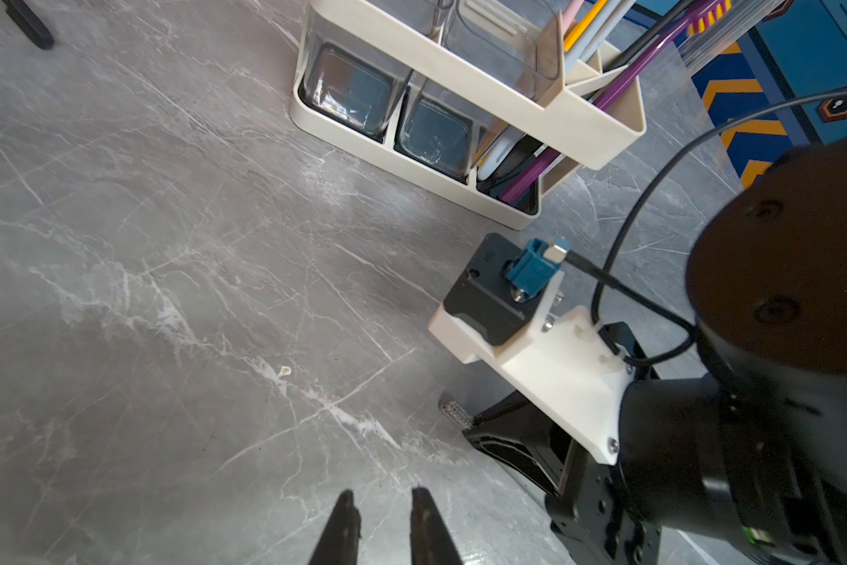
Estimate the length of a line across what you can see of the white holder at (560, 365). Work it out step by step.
True size ≈ 4.9 cm
Edge pixels: (521, 393), (584, 307)
Size in the image = sqrt((584 - 521)^2 + (393 - 307)^2) = 107 px
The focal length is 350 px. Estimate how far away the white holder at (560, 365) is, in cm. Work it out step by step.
Distance from the camera = focal length * true size / size in the image = 350 * 4.9 / 107 = 16.0 cm
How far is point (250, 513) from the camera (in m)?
0.18
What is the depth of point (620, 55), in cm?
25.7
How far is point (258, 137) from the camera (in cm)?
25.5
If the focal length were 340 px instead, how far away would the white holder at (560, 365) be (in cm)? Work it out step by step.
Distance from the camera = focal length * true size / size in the image = 340 * 4.9 / 107 = 15.6 cm
